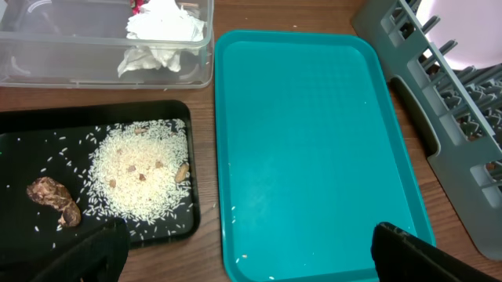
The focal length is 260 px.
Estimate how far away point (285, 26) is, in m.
0.488
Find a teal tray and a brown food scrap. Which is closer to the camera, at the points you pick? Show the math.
Teal tray: pixel (316, 177), depth ~ 38.4 cm
Brown food scrap: pixel (48, 193), depth ~ 29.8 cm
Depths: 29.8 < 38.4
Closer to the camera: brown food scrap
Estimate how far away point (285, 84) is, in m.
0.435
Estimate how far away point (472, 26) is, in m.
0.420
